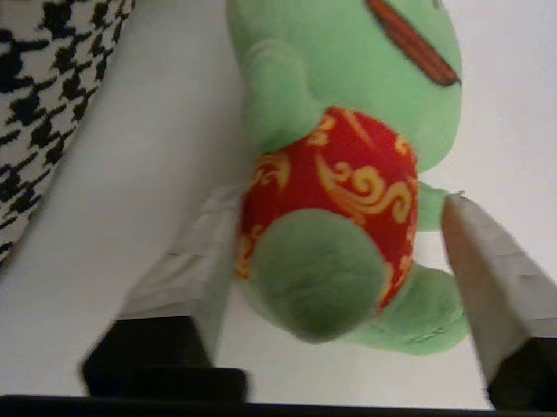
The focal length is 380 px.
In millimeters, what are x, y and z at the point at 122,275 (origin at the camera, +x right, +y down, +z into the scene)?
(-72, 31, 181)

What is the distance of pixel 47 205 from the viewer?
189 mm

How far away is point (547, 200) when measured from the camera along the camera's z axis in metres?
0.256

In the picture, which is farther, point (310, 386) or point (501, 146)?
point (501, 146)

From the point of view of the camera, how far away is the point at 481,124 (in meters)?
0.266

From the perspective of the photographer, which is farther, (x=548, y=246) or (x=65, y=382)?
(x=548, y=246)

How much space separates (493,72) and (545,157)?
79 millimetres

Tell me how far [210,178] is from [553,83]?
29.8 centimetres

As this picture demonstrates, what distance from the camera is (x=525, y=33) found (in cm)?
31.3

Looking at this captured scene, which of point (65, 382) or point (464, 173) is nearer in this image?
point (65, 382)

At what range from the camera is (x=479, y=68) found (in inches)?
11.27

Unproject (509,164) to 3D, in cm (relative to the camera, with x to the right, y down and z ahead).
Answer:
(16.8, -3.2, 25.8)

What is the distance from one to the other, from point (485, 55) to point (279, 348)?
280 millimetres

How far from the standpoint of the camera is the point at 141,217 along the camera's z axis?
0.192 m

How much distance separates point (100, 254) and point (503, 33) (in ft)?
1.151

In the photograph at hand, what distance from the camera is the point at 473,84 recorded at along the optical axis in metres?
0.278

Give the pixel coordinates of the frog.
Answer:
[338,190]

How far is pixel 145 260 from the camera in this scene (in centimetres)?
18.6
